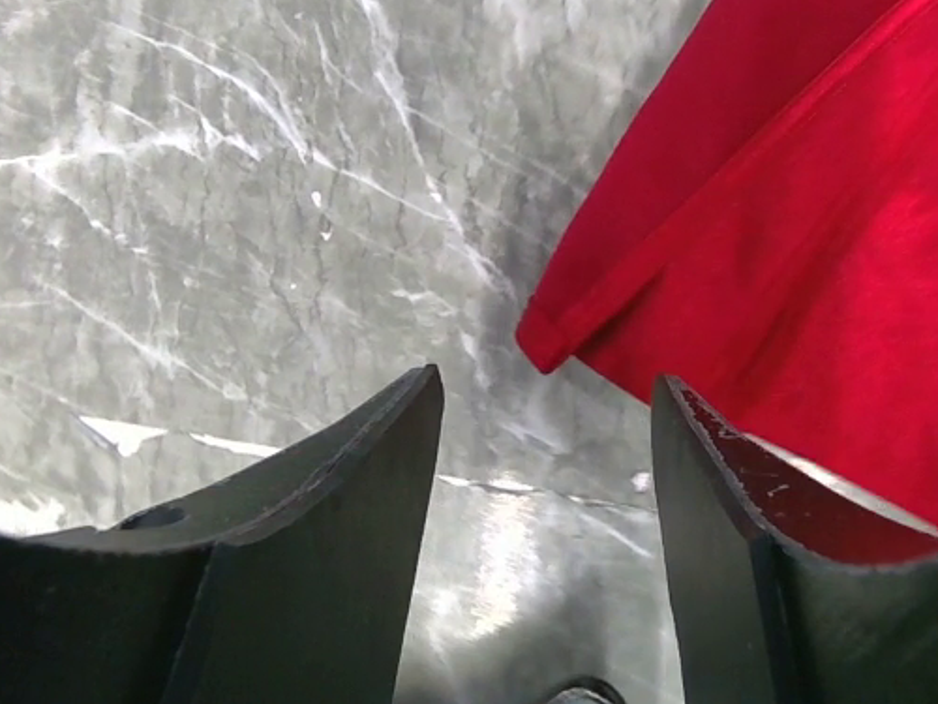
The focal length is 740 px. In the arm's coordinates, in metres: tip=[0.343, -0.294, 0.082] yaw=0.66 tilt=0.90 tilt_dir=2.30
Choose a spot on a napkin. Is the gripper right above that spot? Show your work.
Napkin: at (914, 190)
Spot straight below the gripper: (575, 369)
Gap right in the image: about 0.097 m
Gap up in the image: about 0.052 m
Image right, in the arm's axes = (cos(yaw), sin(yaw)) = (cos(0.66), sin(0.66)) = (0.790, 0.613)
Image up, in the arm's axes = (-sin(yaw), cos(yaw)) = (-0.613, 0.790)
Move = gap right * image right + gap up * image up = 0.097 * (0.790, 0.613) + 0.052 * (-0.613, 0.790) = (0.045, 0.101) m
New position = tip + move = (0.343, -0.294) + (0.045, 0.101) = (0.388, -0.193) m
Distance to move = sqrt(0.045^2 + 0.101^2) = 0.111 m
Lined up (within 0.02 m)? 0.111 >= 0.02, so no
